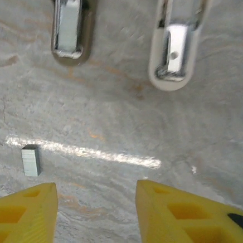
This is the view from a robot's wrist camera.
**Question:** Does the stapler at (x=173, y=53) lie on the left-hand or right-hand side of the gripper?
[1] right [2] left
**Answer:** 1

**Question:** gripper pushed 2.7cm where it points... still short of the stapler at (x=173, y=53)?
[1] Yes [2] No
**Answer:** 1

